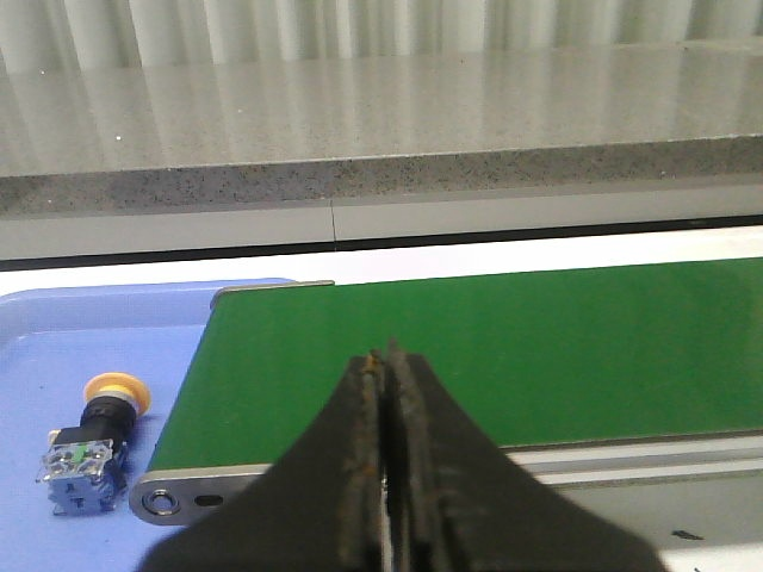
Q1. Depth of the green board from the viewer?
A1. About 30.2 centimetres

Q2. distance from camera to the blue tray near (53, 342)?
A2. About 45.5 centimetres

